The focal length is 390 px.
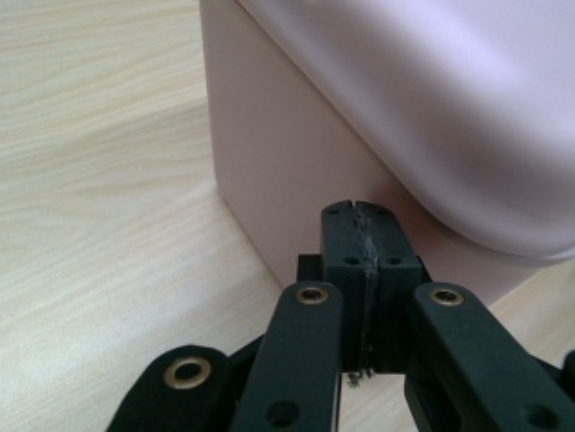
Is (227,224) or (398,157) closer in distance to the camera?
(398,157)

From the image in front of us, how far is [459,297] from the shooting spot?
0.231 ft

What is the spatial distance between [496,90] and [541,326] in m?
0.189

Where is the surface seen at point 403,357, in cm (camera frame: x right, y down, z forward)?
(2.4, 2.9, 7.9)

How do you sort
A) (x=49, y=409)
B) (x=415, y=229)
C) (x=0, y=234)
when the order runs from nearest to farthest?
(x=415, y=229) → (x=49, y=409) → (x=0, y=234)

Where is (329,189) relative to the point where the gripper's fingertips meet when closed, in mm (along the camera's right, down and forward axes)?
(-6, -15, 7)

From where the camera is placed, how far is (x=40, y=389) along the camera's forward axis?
0.168m

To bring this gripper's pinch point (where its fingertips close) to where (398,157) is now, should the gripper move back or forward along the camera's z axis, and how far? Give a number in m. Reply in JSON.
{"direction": "back", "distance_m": 0.032}

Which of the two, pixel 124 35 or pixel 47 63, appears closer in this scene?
pixel 47 63

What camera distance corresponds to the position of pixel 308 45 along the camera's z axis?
0.088 meters

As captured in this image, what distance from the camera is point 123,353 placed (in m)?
0.179

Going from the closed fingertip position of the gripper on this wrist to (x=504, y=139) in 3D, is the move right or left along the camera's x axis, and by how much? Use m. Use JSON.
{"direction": "right", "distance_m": 0.019}

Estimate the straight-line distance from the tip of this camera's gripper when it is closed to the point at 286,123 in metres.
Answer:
0.043

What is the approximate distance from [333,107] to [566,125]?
0.162ft

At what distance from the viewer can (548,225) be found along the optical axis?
7.2 centimetres

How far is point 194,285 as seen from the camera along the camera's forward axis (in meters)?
0.200

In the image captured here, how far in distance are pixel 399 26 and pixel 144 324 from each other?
0.551 feet

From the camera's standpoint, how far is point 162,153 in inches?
9.77

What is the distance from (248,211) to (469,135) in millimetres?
143

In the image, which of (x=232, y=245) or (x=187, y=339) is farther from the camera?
(x=232, y=245)

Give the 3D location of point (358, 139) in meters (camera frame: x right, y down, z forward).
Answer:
(0.017, -0.018, 0.092)

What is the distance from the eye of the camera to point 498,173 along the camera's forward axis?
2.73 inches

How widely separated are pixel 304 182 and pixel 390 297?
6.6 centimetres

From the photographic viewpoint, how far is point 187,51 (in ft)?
1.028

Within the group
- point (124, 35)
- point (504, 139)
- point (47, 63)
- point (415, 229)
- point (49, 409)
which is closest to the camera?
point (504, 139)

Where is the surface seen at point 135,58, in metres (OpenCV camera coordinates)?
(-0.112, -0.117, 0.300)

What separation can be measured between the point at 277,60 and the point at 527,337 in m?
0.192
